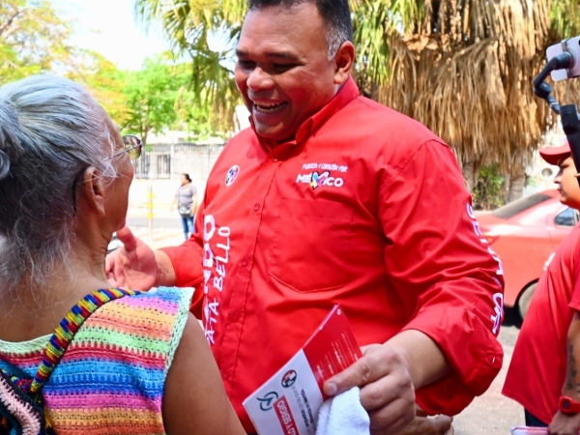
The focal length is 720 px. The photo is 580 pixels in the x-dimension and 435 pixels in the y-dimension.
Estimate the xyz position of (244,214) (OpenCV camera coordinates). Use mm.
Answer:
(-132, -10, 2059)

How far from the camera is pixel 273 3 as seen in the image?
202cm

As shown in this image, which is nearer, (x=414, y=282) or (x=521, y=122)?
(x=414, y=282)

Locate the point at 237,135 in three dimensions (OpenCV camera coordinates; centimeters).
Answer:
(-18, -28, 250)

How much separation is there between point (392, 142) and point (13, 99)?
94 cm

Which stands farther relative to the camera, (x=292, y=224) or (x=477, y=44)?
(x=477, y=44)

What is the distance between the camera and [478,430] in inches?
206

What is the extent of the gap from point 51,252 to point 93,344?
0.75 feet

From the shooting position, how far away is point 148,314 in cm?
127

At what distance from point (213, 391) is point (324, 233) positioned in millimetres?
684

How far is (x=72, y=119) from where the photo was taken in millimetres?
1358

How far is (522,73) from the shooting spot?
10.6 metres

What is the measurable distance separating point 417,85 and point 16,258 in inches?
396

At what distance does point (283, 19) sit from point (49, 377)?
1191 mm

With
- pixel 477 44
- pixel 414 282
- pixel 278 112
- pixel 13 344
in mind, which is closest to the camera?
pixel 13 344

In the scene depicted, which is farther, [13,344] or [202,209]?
[202,209]

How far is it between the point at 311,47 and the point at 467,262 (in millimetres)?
741

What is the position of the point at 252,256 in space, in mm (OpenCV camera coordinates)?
(-103, 108, 1976)

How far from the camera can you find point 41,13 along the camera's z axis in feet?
62.5

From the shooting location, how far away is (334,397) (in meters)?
1.31

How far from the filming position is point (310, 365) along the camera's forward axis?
1.29 meters

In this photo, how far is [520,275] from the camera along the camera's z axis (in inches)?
316

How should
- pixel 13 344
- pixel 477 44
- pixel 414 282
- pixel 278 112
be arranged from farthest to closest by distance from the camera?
pixel 477 44, pixel 278 112, pixel 414 282, pixel 13 344
